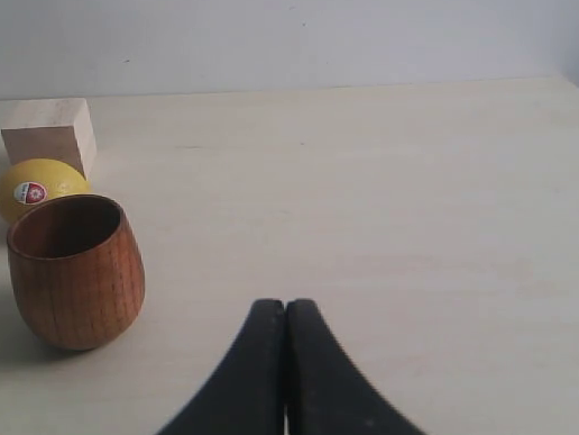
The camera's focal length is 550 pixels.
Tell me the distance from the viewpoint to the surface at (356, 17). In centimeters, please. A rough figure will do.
65
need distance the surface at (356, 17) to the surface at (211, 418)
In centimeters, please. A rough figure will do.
64
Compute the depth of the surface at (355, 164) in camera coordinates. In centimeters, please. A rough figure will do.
53
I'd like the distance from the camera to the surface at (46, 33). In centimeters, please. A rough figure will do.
63
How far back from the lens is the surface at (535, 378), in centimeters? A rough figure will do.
33
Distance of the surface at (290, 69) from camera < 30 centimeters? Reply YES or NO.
NO
